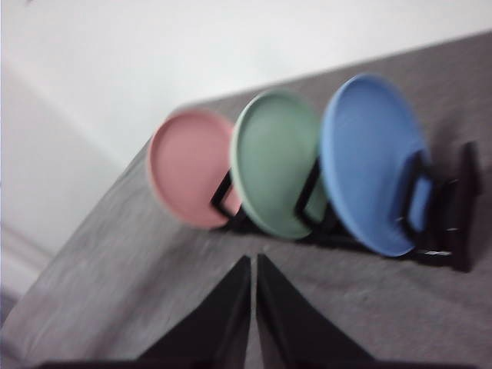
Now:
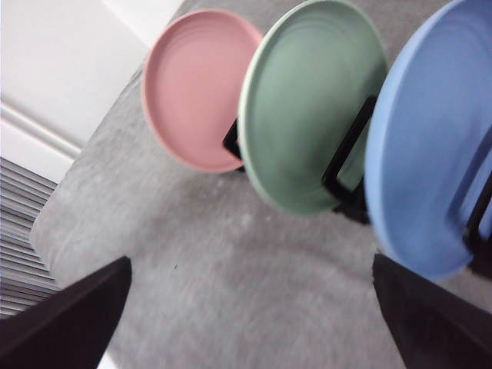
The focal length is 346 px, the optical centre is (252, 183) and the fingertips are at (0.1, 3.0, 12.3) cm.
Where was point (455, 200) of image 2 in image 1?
[391, 207]
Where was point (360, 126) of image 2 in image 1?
[316, 174]
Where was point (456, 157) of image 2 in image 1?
[384, 178]
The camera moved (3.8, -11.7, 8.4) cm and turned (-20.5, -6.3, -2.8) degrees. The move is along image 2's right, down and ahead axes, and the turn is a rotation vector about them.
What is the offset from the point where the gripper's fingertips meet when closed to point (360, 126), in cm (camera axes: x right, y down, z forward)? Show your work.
Same point in image 1: (316, 174)
Lens distortion: small
Corrected for the turn = (316, 174) rotated by (20.5, 6.3, 2.8) degrees = (367, 46)
Shift in y = 46 - 126 = -80 px
Pixels from centre = 46 - 183 = -137 px
Depth = (focal length * move down - pixels from centre * move ahead) / shift = (346 * (-11.7) - (-137) * 8.4) / (-80) = (-4048.2 - (-1150.8)) / (-80) = -2897.4 / (-80) = 36.2 cm
Right of the camera = (x - centre x) * depth / focal length = (360 - 252) * 36.2 / 346 = 11.3 cm
Down from the camera = (y - centre y) * depth / focal length = (126 - 183) * 36.2 / 346 = -6.0 cm
From the fingertips = (right, down, depth) - fingertips = (11.3, -6.0, 36.2) - (0.1, 3.0, 12.3) = (11.2, -9.0, 23.9) cm
Between the fingers? no
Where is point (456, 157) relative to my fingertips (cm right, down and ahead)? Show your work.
Same point in image 1: (384, 178)
Lens distortion: small
Corrected for the turn = (384, 178) rotated by (20.5, 6.3, 2.8) degrees = (445, 53)
Shift in y = 53 - 157 = -104 px
Pixels from centre = 53 - 183 = -130 px
Depth = (focal length * move down - pixels from centre * move ahead) / shift = (346 * (-11.7) - (-130) * 8.4) / (-104) = (-4048.2 - (-1092)) / (-104) = -2956.2 / (-104) = 28.4 cm
Right of the camera = (x - centre x) * depth / focal length = (456 - 252) * 28.4 / 346 = 16.7 cm
Down from the camera = (y - centre y) * depth / focal length = (157 - 183) * 28.4 / 346 = -2.1 cm
From the fingertips = (right, down, depth) - fingertips = (16.7, -2.1, 28.4) - (0.1, 3.0, 12.3) = (16.6, -5.1, 16.1) cm
Between the fingers? no
